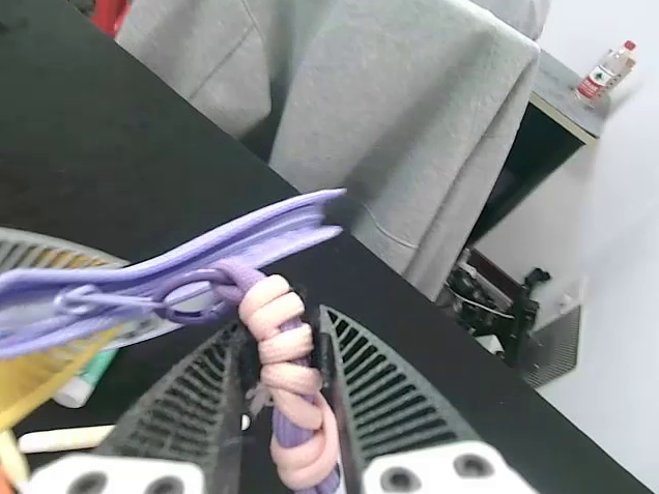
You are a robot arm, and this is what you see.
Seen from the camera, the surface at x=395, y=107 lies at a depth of 63.7 centimetres.
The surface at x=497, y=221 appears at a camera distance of 173.7 centimetres.
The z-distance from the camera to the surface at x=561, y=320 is 137.8 centimetres.
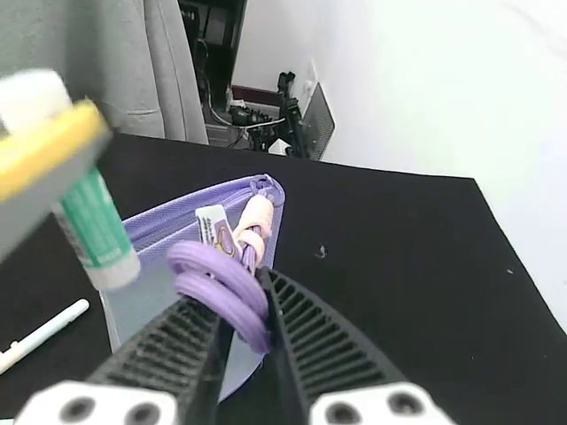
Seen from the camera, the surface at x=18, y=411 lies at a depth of 31.3 centimetres.
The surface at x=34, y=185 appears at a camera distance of 9.9 centimetres.
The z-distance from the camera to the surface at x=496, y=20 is 64.7 centimetres.
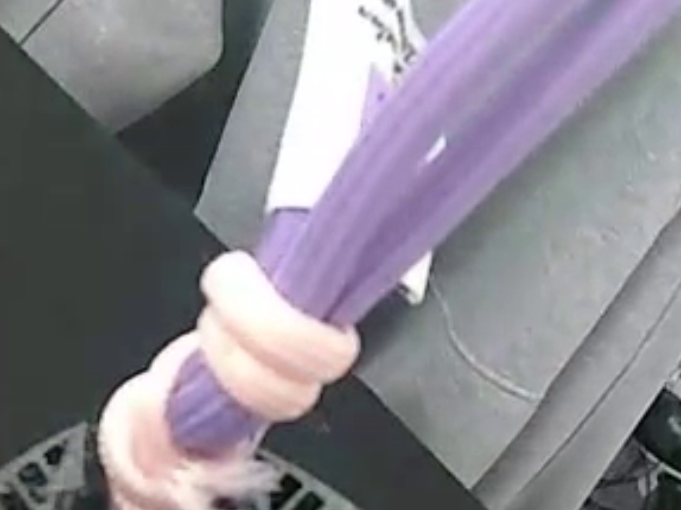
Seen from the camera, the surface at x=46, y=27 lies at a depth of 69.1 centimetres.
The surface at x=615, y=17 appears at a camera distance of 9.3 centimetres.
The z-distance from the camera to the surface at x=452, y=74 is 9.6 centimetres.
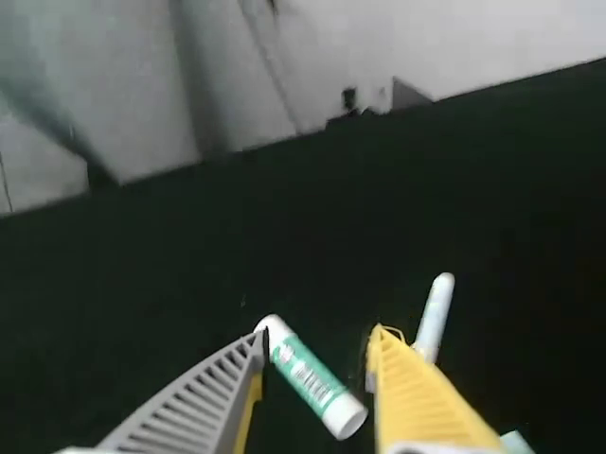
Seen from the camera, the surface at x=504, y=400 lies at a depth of 23.9 centimetres.
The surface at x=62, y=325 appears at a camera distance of 32.0 centimetres.
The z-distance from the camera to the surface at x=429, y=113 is 47.4 centimetres.
